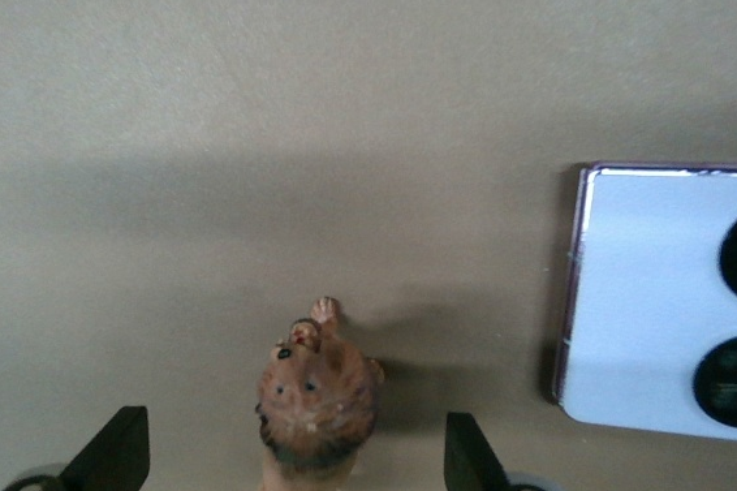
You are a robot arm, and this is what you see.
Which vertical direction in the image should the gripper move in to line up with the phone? up
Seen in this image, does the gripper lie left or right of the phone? left
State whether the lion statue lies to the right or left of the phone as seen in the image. left
